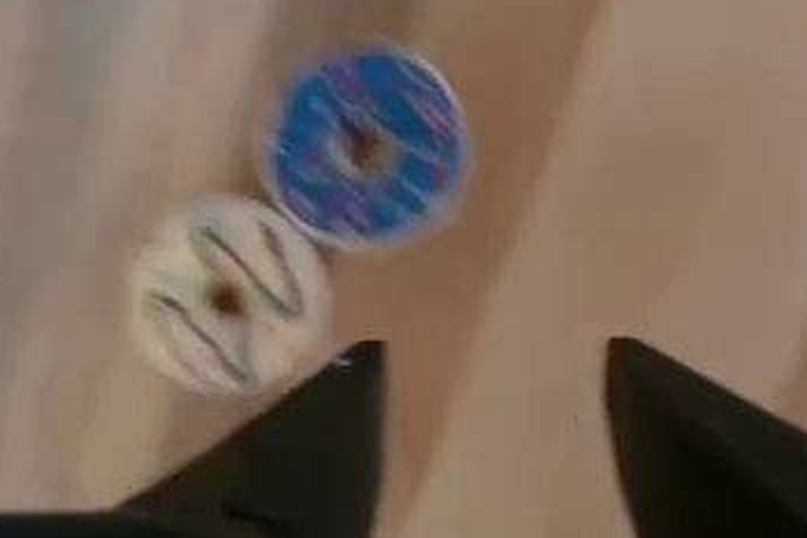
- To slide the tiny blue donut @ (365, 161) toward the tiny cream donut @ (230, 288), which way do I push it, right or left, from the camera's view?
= left
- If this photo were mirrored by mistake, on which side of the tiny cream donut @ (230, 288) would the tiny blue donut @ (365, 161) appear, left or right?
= left
